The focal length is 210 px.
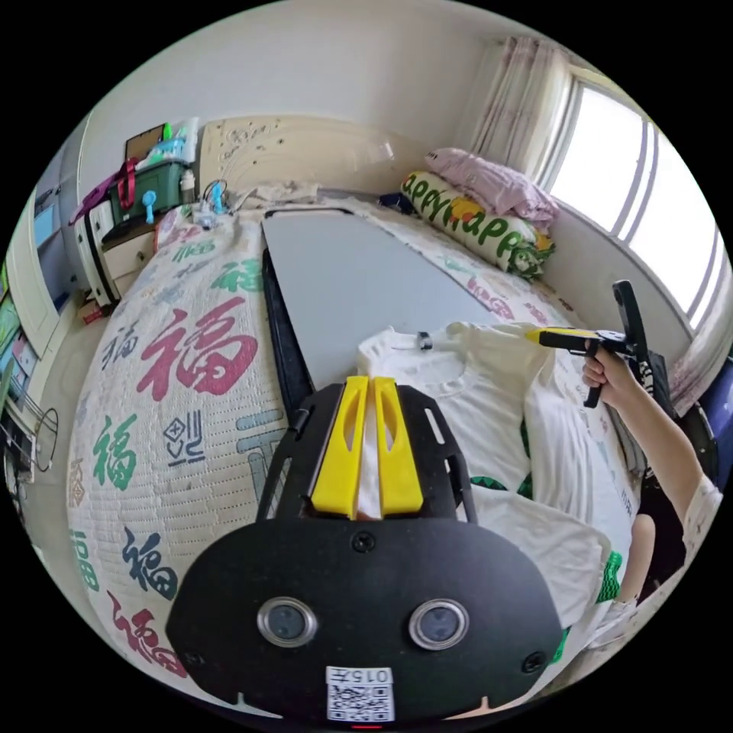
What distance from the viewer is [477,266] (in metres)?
1.059

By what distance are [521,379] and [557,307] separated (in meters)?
1.376

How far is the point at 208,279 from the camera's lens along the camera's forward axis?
507 millimetres

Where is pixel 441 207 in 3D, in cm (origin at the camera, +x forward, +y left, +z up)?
(131.8, -56.1, 130.2)

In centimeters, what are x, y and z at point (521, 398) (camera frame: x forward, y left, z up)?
(40.2, -33.7, -5.3)

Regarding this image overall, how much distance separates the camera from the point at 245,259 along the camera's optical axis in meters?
0.589

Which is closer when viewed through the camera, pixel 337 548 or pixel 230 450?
pixel 337 548

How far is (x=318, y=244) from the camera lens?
0.716m

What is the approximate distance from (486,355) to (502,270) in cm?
123.9

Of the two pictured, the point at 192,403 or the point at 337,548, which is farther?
the point at 192,403

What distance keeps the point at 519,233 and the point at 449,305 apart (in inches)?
42.66

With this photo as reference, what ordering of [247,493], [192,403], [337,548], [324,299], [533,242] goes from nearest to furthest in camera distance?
[337,548] → [247,493] → [192,403] → [324,299] → [533,242]

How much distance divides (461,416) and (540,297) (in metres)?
1.411

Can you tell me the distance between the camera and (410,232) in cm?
116.5

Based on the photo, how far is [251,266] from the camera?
1.889 ft

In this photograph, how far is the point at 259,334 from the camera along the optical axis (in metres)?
0.414

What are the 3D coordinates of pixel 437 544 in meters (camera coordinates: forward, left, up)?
(0.045, -0.018, -0.046)

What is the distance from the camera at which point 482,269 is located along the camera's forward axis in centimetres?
105.1

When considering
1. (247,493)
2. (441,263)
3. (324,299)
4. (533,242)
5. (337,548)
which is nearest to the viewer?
(337,548)

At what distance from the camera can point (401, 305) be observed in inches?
21.23

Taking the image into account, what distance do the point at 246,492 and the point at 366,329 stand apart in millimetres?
371

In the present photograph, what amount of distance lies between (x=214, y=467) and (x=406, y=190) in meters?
2.323

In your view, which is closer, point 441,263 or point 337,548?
point 337,548
